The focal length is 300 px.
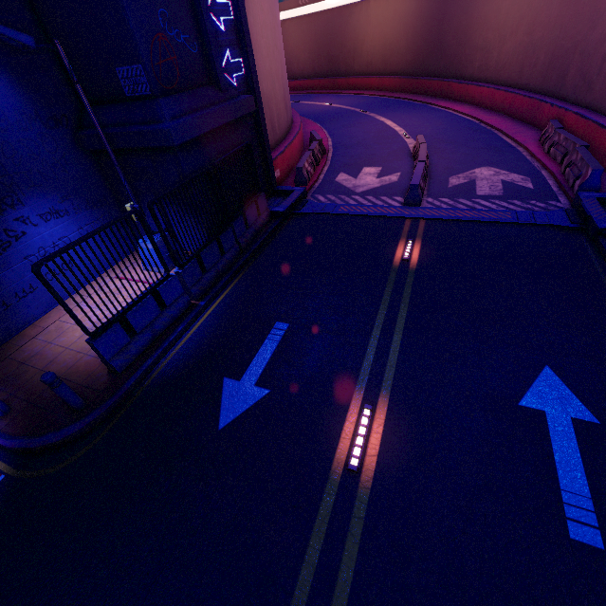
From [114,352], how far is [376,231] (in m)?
8.58

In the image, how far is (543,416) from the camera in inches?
204

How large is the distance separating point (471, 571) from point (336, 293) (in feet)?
19.4

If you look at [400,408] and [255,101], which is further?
[255,101]

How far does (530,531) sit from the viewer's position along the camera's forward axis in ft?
13.4

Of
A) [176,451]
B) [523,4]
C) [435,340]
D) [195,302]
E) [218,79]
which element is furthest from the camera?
[523,4]

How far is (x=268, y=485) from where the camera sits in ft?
16.1

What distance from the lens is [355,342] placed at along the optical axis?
693cm

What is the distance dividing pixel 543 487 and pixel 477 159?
48.7ft

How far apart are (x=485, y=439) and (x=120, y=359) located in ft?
24.2

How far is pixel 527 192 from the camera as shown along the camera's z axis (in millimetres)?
11420

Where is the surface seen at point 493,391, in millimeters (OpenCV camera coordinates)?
(3538, 1639, 5635)

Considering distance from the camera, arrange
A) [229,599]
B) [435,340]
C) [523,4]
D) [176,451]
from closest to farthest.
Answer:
[229,599]
[176,451]
[435,340]
[523,4]

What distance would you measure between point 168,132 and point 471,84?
25.0 meters

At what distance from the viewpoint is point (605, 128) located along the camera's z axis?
38.7 feet

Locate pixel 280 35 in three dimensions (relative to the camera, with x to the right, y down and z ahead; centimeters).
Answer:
(-123, -1449, 1648)

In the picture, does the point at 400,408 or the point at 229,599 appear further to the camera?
the point at 400,408

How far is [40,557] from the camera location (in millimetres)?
4534

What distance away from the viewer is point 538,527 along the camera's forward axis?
4.09 m

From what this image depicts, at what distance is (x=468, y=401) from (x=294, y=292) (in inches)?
195

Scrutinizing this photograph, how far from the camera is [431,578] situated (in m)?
3.85

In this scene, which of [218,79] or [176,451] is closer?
[176,451]

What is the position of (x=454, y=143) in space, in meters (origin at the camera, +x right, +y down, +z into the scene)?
(8.44, -8.86, 16.92)
